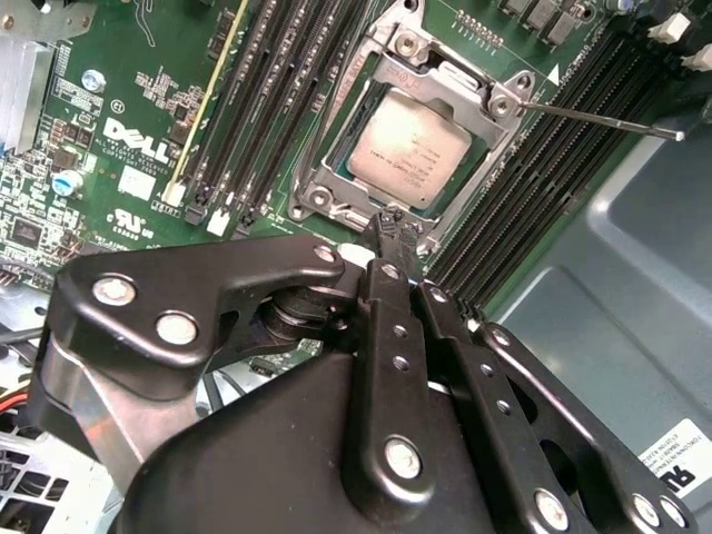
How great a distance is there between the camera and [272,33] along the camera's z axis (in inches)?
6.34

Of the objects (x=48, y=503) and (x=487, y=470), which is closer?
(x=487, y=470)

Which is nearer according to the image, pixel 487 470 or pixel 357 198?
pixel 487 470

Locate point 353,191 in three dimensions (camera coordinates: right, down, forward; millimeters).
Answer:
(0, -31, 188)

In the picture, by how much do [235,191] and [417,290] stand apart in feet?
0.320

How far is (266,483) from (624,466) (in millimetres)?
77

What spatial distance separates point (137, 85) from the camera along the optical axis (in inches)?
6.61

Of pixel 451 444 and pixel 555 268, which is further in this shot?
pixel 555 268

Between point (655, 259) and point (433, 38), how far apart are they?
12.1 centimetres

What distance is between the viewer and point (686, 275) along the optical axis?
0.157 m

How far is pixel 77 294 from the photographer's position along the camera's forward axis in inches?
2.62

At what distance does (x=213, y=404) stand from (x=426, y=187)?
0.136 meters

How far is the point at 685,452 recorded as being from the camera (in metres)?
0.132

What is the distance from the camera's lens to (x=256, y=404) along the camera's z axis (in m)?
0.069

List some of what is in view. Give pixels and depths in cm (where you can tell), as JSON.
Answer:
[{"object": "cpu cover", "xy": [451, 81], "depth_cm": 16.7}, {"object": "thin wire locking lever", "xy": [601, 118]}]

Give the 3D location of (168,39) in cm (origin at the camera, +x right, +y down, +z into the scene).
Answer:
(-6.9, -8.3, 16.1)

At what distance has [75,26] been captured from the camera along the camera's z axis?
0.131 meters

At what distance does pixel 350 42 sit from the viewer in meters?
0.166
